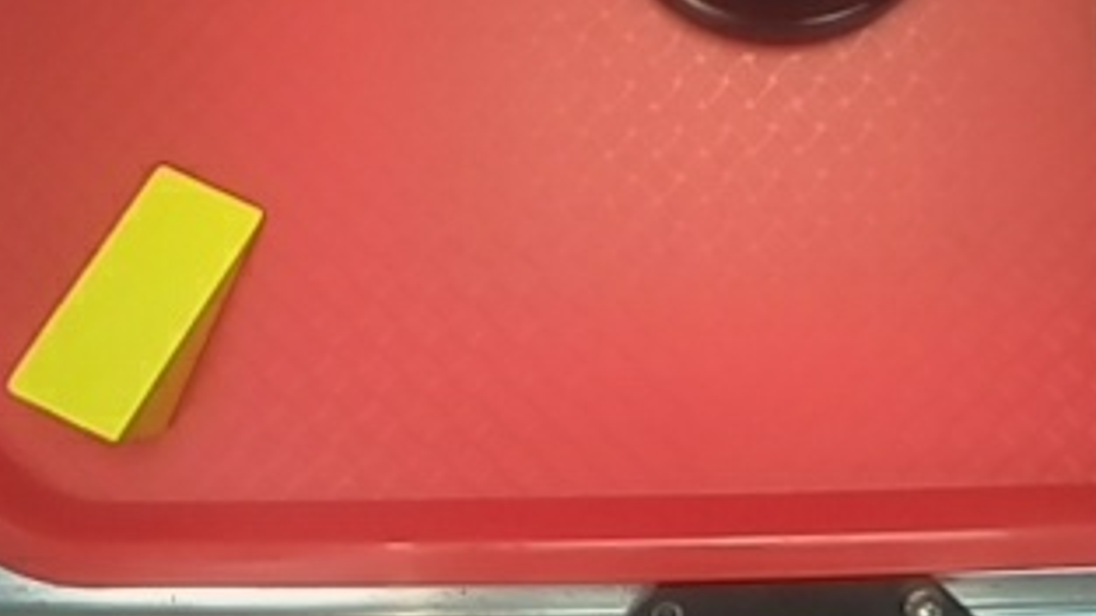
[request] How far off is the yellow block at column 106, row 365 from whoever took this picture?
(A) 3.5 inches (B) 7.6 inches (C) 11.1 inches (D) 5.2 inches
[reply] (C)
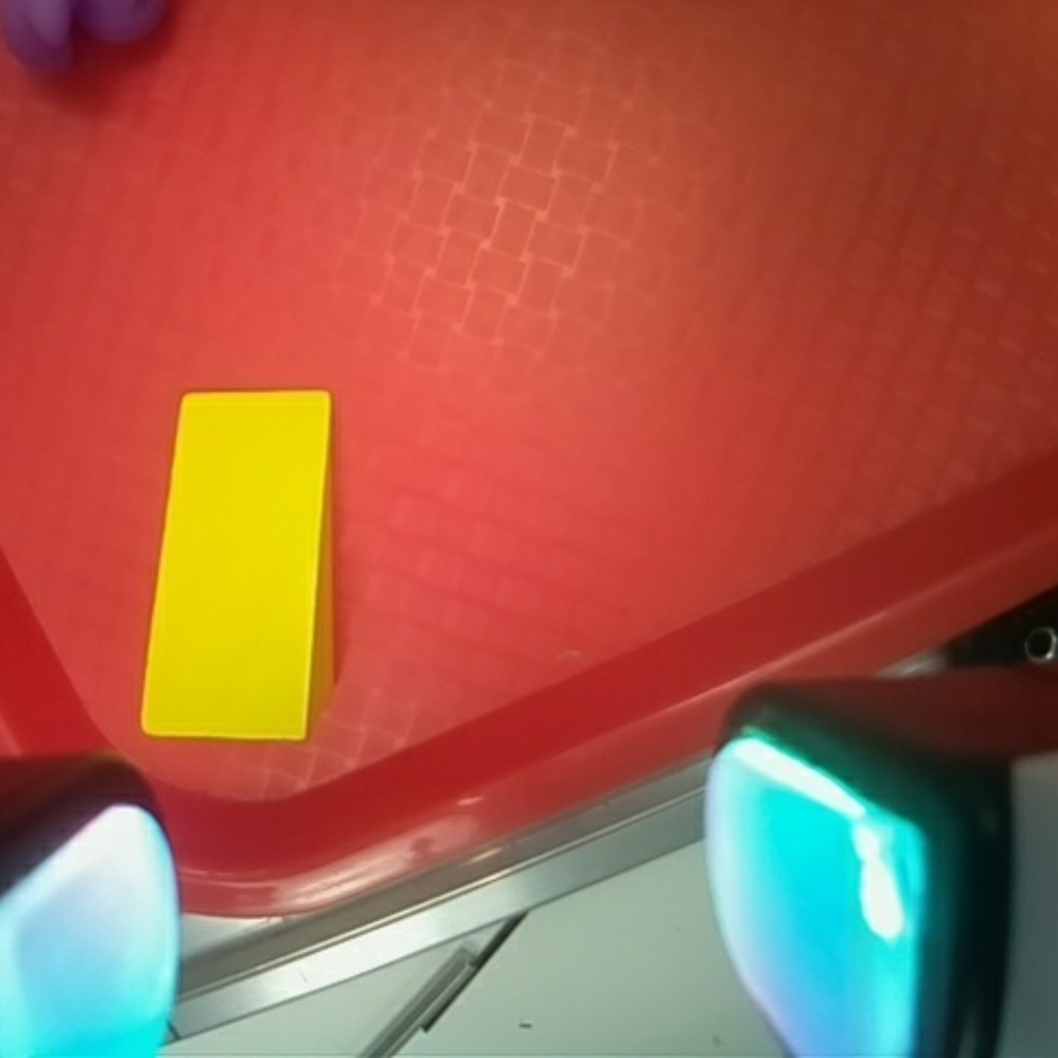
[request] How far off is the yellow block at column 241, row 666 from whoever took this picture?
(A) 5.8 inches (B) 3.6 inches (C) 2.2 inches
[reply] (A)
